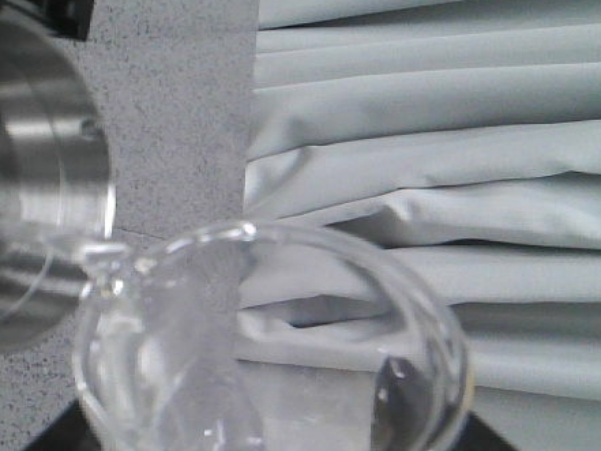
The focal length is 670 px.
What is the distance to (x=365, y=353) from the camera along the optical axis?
118 millimetres

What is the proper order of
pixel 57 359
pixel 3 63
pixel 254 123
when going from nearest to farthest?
pixel 3 63 < pixel 57 359 < pixel 254 123

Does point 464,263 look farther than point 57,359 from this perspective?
Yes

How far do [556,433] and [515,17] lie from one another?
328 millimetres

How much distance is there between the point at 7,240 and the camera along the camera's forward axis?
0.344 ft

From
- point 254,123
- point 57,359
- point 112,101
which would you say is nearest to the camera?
point 57,359

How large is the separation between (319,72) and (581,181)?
220mm

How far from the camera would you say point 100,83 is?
0.362m

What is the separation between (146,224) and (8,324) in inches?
12.75

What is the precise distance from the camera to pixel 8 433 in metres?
0.303

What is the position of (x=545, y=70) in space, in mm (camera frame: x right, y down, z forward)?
(177, -113, 498)

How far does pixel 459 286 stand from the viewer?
1.609ft

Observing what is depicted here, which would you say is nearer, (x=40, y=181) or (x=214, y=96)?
(x=40, y=181)

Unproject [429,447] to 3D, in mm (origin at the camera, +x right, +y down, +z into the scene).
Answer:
(17, 30, 90)

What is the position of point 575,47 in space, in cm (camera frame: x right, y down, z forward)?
(19.9, -12.9, 49.9)

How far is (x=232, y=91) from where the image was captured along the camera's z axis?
1.764 feet

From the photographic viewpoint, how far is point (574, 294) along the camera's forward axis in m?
0.470

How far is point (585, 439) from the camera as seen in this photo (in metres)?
0.512

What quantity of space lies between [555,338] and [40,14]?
1.428ft

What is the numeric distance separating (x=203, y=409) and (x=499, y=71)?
0.444 meters

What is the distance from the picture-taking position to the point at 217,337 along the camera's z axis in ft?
0.368

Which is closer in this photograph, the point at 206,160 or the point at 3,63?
the point at 3,63
